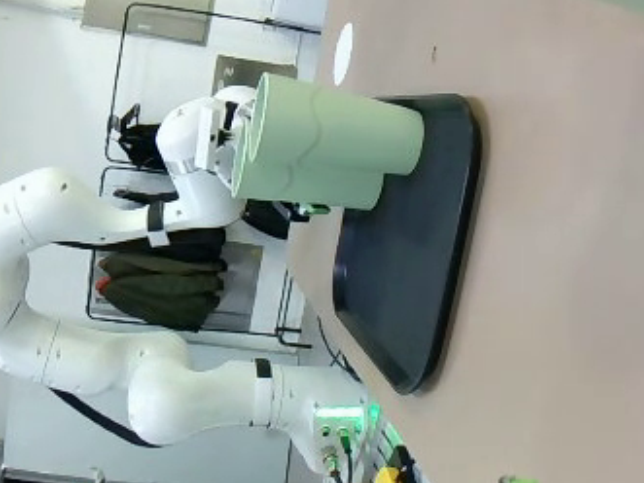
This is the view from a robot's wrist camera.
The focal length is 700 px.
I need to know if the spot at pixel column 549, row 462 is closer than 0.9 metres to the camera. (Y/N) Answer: Y
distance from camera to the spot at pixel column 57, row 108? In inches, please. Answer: Approx. 162.4 inches
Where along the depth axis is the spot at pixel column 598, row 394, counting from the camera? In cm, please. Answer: Approx. 36.5 centimetres
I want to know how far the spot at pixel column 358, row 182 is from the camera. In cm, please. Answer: Approx. 78.7 centimetres
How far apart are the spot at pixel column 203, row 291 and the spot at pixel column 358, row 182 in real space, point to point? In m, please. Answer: Approx. 3.647 metres
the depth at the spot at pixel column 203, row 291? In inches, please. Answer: Approx. 170.5 inches
